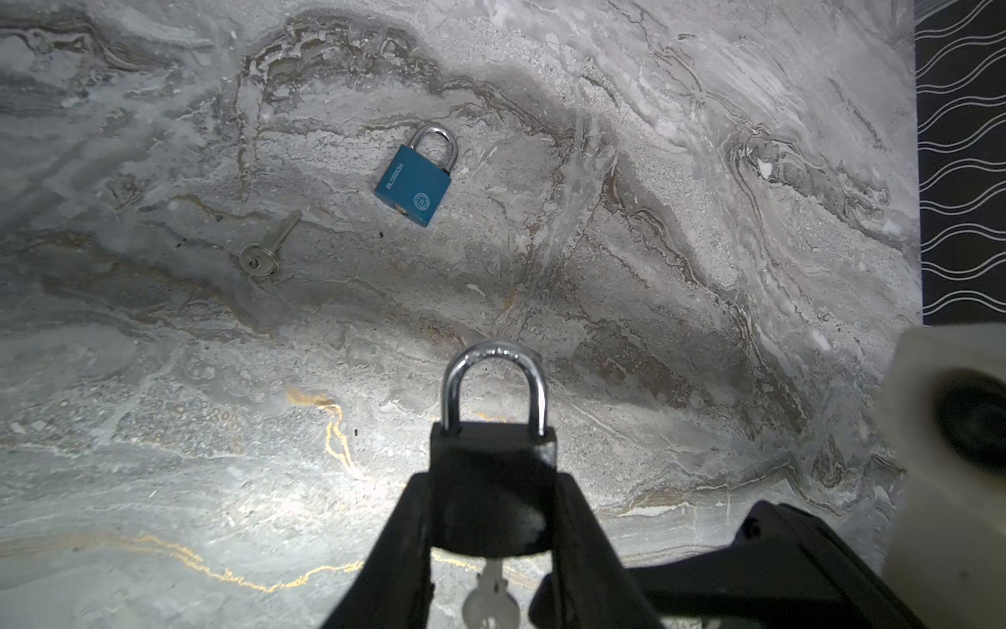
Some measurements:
Prompt: Which side of the image centre is crowded by the silver key seen at (256,258), right or left?
Response: Left

Prompt: Seen from the camera, which direction should I sweep my arm to get from the padlock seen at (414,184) over to the silver key seen at (256,258): right or left?
Response: Left

